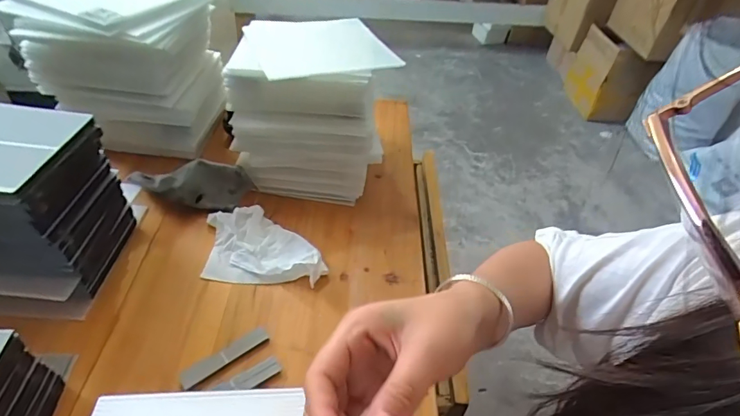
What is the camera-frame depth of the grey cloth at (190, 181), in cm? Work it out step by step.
Edge pixels: (131, 173), (244, 195)
Physical size across the view ≈ 14.3 cm
Size in pixels = √((244 - 131)² + (195 - 173)²) = 115 px
Focal length ≈ 440 px
Depth = focal length · physical size / size in pixels = 440 · 14.3 / 115 = 54.7 cm
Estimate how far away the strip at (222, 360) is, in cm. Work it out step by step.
Edge pixels: (179, 384), (267, 331)
Physical size across the view ≈ 9.4 cm
Size in pixels = √((267 - 179)² + (384 - 331)²) = 103 px
Depth = focal length · physical size / size in pixels = 440 · 9.4 / 103 = 40.2 cm
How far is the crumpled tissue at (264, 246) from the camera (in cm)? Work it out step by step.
Edge pixels: (204, 266), (328, 272)
Physical size across the view ≈ 14.1 cm
Size in pixels = √((328 - 204)² + (272 - 266)²) = 124 px
Depth = focal length · physical size / size in pixels = 440 · 14.1 / 124 = 50.0 cm
